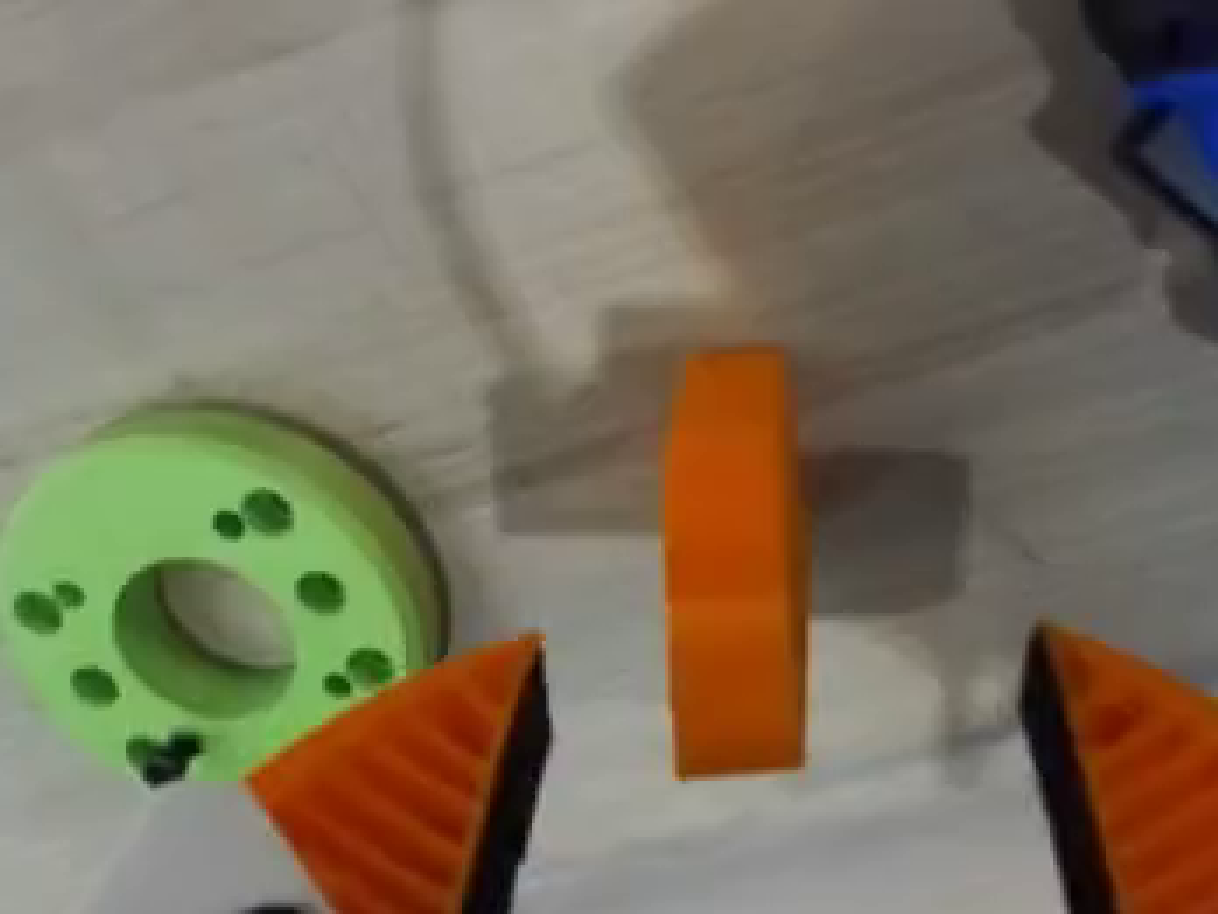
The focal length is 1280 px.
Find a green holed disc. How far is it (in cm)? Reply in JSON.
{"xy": [201, 485], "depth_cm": 25.1}
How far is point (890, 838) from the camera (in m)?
0.307
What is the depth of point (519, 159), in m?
0.240
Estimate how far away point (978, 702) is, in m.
0.289
